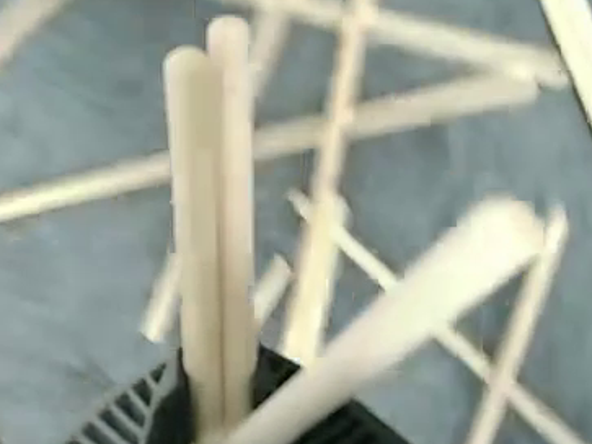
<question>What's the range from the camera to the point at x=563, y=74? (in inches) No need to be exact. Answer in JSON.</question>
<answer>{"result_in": 8}</answer>
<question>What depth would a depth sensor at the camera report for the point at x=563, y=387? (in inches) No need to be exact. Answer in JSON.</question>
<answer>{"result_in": 8}</answer>
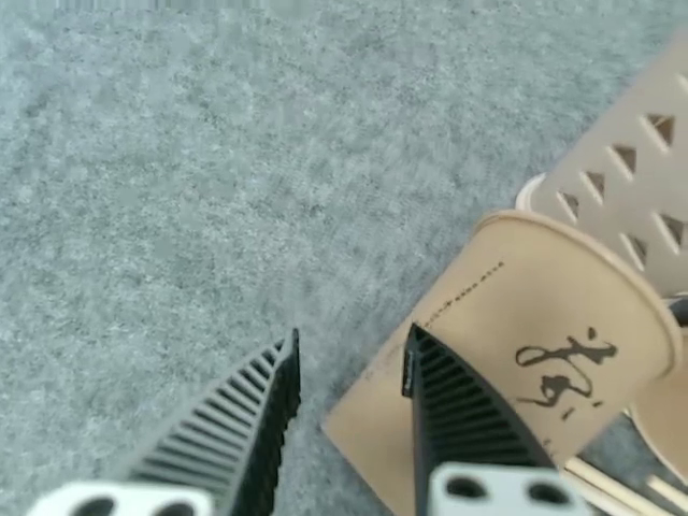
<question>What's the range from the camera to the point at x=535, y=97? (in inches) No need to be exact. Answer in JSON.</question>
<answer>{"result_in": 10}</answer>
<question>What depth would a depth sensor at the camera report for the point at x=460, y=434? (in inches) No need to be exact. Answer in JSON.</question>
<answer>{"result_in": 4}</answer>
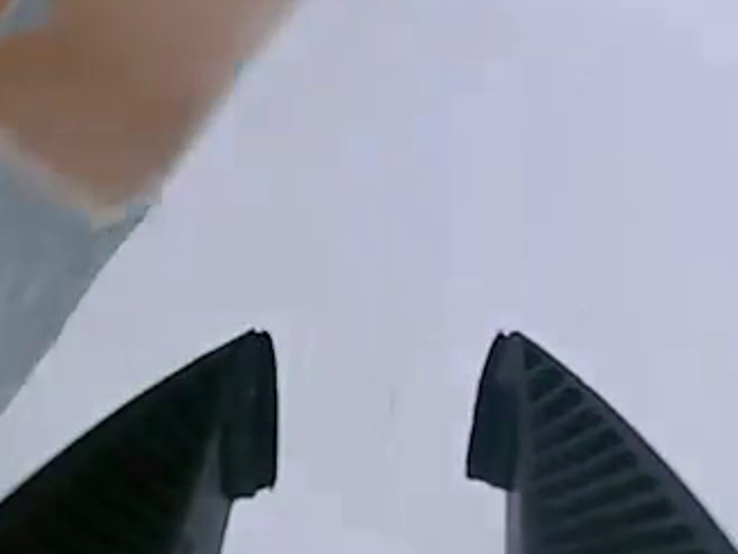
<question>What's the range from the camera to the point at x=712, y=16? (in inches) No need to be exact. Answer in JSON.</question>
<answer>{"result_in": 21}</answer>
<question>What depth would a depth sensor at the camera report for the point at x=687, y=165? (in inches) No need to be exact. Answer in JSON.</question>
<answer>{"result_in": 20}</answer>
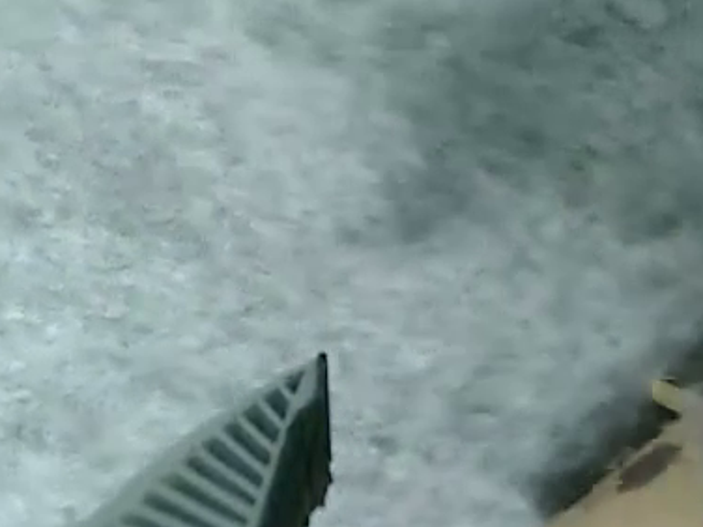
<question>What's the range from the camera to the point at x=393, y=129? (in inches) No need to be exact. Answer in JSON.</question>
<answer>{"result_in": 5}</answer>
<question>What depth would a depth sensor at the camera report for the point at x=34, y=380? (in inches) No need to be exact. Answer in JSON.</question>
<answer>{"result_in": 6}</answer>
